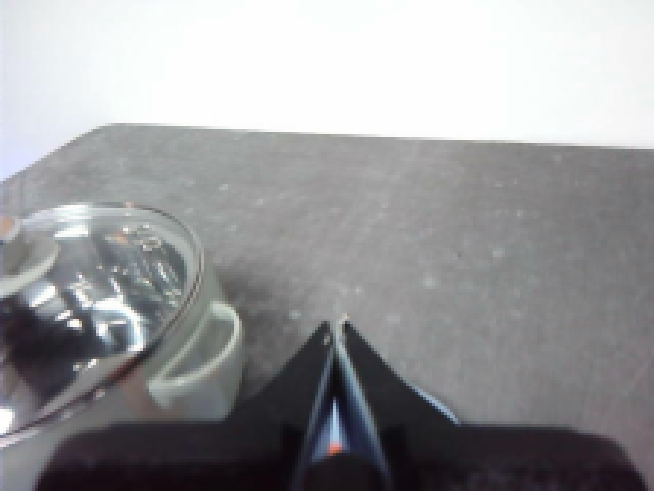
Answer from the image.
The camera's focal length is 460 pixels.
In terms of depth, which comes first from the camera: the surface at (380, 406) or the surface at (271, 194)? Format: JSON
{"answer": "surface at (380, 406)"}
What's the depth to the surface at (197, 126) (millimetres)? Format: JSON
{"answer_mm": 923}
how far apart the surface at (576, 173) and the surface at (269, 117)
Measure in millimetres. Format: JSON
{"answer_mm": 522}
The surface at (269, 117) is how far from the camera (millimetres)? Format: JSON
{"answer_mm": 855}
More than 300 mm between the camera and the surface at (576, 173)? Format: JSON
{"answer": true}
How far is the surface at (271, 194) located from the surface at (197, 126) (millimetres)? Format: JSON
{"answer_mm": 350}
